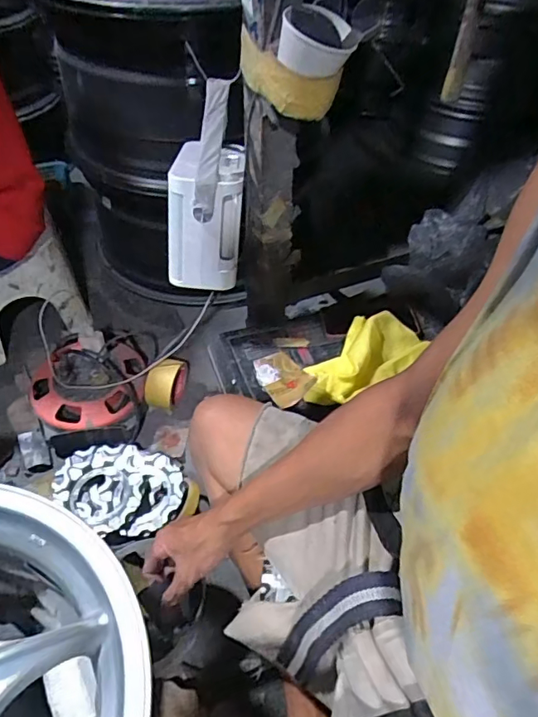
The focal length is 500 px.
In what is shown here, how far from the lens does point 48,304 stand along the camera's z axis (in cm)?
96.1

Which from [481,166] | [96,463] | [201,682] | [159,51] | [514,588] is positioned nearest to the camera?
[514,588]

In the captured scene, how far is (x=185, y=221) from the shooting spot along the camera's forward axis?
25.72 inches

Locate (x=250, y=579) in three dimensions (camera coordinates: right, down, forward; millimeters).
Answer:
(-22, 261, 595)

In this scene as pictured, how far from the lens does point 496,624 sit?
249mm

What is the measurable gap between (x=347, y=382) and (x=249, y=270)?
0.759 ft

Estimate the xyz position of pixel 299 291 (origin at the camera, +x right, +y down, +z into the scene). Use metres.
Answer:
(0.054, -0.121, 0.885)

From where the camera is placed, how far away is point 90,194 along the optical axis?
4.180 feet

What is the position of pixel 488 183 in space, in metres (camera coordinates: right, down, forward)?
(0.509, -0.408, 1.154)

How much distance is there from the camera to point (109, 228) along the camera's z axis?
3.482ft

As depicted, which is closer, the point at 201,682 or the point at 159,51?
the point at 201,682

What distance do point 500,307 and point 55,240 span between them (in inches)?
34.48

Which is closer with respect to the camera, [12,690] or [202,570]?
[12,690]

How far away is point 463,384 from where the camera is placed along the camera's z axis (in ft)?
1.00

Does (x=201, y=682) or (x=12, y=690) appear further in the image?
(x=201, y=682)

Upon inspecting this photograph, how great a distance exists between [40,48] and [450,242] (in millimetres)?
981

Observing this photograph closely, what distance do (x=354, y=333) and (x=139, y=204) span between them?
1.627ft

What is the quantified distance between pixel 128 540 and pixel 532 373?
2.150 feet

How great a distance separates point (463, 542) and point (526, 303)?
0.14 m

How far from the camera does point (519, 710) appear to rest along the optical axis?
0.749ft

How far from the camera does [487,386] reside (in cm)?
28.5

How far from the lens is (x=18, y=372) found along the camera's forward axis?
95.3cm

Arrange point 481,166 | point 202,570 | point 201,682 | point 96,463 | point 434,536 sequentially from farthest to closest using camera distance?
point 481,166
point 96,463
point 201,682
point 202,570
point 434,536
